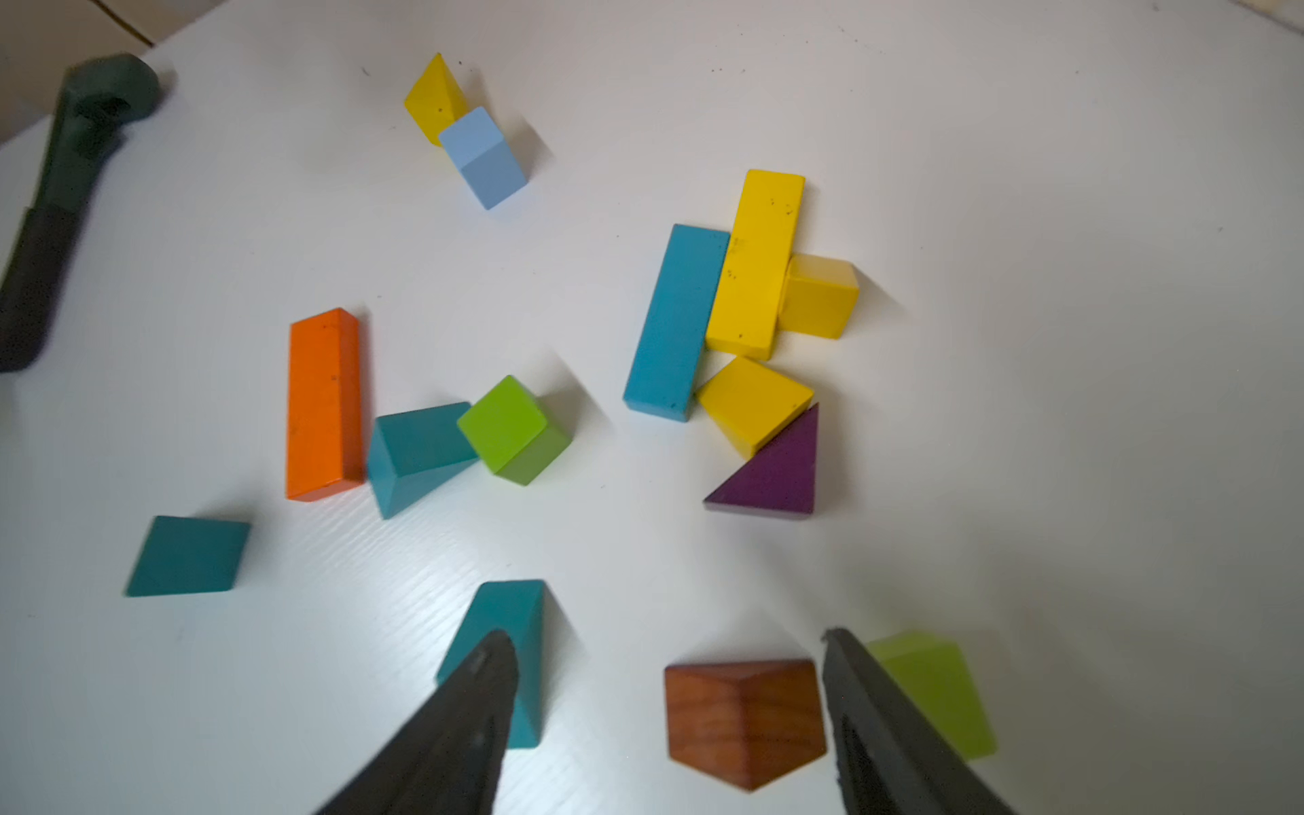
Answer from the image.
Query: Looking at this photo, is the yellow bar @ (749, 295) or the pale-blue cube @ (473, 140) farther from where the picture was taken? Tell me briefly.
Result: The pale-blue cube, it's more distant.
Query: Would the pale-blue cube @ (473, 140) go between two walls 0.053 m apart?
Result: Yes.
